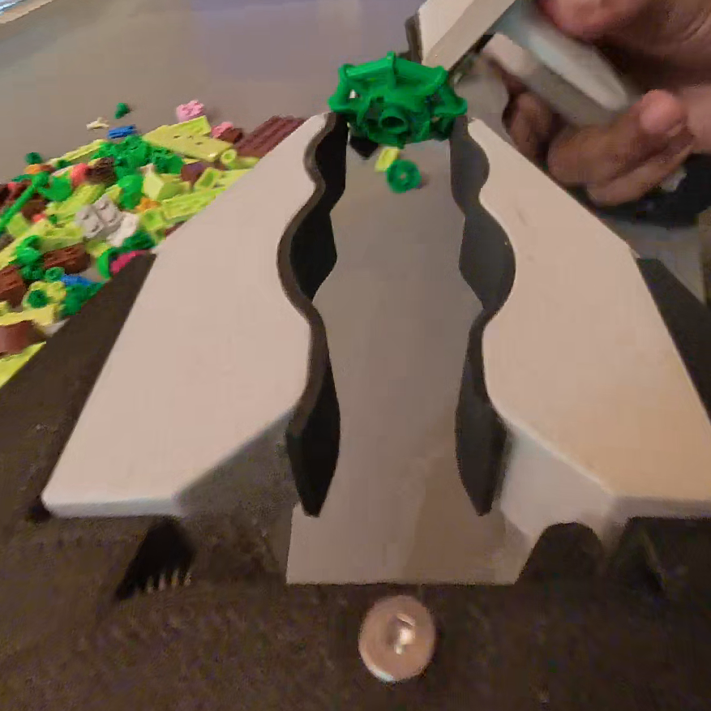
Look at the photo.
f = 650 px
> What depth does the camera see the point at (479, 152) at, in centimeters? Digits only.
11.3
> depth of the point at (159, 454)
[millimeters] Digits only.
74
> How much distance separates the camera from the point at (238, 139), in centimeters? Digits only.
34.0
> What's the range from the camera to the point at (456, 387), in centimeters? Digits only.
22.3
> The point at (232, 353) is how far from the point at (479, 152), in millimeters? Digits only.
60
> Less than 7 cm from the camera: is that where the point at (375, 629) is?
yes
